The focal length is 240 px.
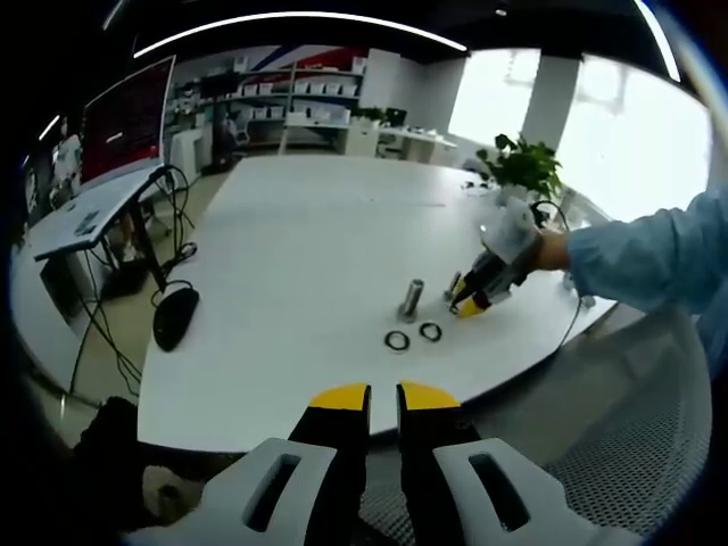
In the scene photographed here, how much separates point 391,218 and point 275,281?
14.22 inches

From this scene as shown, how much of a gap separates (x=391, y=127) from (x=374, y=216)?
3459 millimetres

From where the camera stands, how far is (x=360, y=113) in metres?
3.04

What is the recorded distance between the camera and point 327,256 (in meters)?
0.46

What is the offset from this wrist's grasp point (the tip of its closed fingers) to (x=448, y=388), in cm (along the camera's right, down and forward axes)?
(9.4, 9.8, 16.3)

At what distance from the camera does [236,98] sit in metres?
3.62

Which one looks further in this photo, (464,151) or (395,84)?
(395,84)

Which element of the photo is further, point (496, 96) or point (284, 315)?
point (496, 96)

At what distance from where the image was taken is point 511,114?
2511 mm

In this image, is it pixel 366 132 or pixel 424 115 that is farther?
pixel 424 115

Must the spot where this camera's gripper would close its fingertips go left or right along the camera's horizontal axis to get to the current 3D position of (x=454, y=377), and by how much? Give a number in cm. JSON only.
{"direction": "right", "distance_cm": 10.5}

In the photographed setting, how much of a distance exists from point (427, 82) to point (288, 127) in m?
3.76

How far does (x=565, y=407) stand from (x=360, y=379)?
1.140 feet

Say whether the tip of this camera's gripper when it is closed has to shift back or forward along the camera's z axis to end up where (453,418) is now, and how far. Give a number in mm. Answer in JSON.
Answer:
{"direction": "back", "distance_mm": 48}

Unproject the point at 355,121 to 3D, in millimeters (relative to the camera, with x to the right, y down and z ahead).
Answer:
(-362, -2285, 2983)

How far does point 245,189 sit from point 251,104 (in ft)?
17.90

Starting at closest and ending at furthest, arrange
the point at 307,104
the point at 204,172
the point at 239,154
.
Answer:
the point at 204,172 → the point at 239,154 → the point at 307,104

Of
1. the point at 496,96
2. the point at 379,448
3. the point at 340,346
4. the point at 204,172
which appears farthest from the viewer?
the point at 204,172

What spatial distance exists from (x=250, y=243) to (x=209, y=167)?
13.733 feet

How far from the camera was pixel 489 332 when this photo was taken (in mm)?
375

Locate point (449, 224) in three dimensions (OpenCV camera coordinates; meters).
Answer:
(0.205, -0.154, 0.675)

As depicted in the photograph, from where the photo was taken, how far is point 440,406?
84 mm

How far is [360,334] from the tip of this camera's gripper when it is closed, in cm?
21.4

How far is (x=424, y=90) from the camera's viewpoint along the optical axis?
4.29 m

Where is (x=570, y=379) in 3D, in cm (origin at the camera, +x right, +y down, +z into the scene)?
(35.3, 19.0, 31.1)

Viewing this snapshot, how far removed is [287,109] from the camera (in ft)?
13.79

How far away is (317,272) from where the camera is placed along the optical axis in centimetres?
41.9
